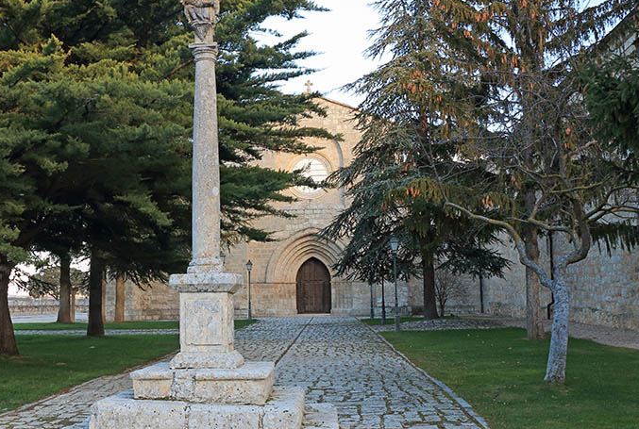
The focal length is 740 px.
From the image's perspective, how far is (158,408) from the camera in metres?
6.10

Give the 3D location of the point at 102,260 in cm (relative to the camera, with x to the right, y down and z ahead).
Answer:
(-558, 119, 1862)

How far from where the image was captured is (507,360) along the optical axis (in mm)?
13826

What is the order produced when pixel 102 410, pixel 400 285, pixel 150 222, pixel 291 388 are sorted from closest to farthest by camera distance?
1. pixel 102 410
2. pixel 291 388
3. pixel 150 222
4. pixel 400 285

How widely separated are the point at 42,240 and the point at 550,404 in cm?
1146

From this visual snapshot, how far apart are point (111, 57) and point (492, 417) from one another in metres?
9.47

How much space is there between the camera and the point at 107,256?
747 inches

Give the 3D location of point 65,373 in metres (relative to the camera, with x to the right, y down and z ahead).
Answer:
(-4.40, 2.77, 12.49)

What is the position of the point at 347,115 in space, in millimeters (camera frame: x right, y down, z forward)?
(1325, -4717, 35467)

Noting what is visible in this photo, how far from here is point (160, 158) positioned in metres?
12.3

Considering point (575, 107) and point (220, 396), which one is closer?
point (220, 396)

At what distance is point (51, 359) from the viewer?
14800 mm

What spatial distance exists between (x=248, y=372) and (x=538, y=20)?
36.7 ft

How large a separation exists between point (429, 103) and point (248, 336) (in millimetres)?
11223

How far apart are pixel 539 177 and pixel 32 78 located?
319 inches

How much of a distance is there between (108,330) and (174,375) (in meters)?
21.9

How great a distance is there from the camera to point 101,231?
15.4 metres

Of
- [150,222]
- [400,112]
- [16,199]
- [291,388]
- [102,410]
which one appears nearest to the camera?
[102,410]

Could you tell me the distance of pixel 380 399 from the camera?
31.6ft

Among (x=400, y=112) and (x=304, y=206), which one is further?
(x=304, y=206)

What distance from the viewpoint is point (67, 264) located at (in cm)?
2447

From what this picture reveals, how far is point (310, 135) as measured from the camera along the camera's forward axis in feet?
49.4
